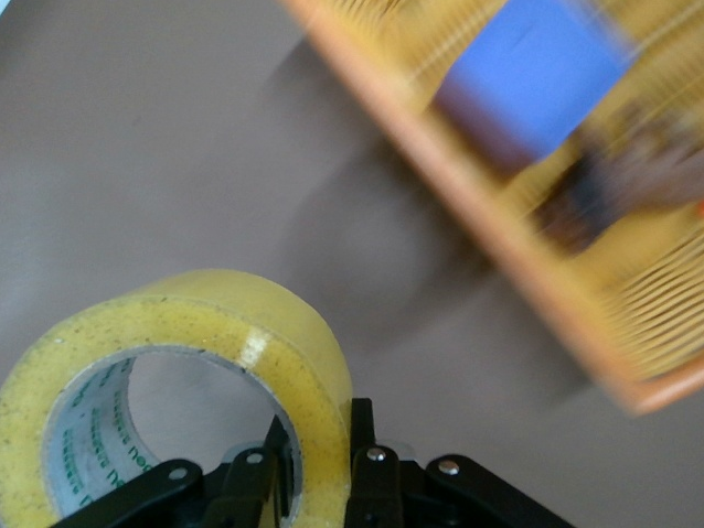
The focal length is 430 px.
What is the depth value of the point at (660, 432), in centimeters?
The point at (660, 432) sits about 26.6 cm away.
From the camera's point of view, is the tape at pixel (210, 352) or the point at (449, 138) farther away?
The point at (449, 138).
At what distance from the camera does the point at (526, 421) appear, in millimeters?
It's 274 mm away.
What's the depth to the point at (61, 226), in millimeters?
I'd estimate 296 mm.
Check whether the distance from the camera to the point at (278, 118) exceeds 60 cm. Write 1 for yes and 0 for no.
0
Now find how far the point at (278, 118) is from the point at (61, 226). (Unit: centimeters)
About 17.2 cm apart.
